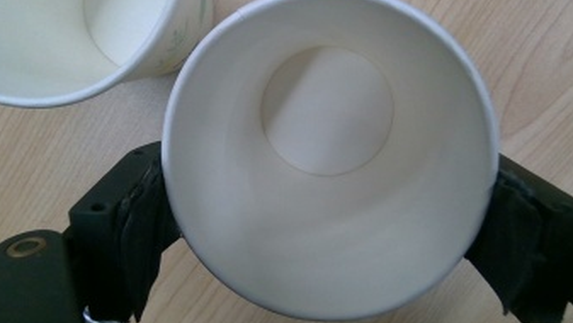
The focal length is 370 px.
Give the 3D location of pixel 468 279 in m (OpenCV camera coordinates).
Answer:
(0.083, 0.054, 0.172)

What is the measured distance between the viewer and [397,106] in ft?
0.436

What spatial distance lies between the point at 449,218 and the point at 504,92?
9.6 cm

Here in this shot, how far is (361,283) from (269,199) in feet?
0.129

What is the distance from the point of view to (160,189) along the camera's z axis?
82 mm

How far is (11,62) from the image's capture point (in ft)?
0.314

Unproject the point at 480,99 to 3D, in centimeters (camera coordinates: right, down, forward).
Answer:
(3.9, -1.2, 7.6)

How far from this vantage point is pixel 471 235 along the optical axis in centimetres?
8.4

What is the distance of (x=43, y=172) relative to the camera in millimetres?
162

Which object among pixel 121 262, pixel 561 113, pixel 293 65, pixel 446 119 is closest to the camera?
pixel 121 262

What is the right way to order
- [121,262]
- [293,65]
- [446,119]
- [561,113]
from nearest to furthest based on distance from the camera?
[121,262] < [446,119] < [293,65] < [561,113]

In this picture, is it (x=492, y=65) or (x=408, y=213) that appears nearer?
(x=408, y=213)

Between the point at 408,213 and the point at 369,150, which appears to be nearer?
the point at 408,213

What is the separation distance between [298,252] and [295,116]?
0.209ft

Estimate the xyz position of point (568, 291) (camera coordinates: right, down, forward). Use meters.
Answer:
(0.053, 0.024, 0.071)

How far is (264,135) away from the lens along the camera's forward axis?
0.147m

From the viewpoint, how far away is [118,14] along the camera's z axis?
5.76 inches

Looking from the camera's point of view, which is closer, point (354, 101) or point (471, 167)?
point (471, 167)

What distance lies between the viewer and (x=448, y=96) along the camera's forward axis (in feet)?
0.285

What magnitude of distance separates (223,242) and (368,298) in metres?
0.036

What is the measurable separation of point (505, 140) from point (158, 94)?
150 millimetres

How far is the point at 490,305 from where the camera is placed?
0.571 feet

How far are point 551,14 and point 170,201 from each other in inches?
6.48
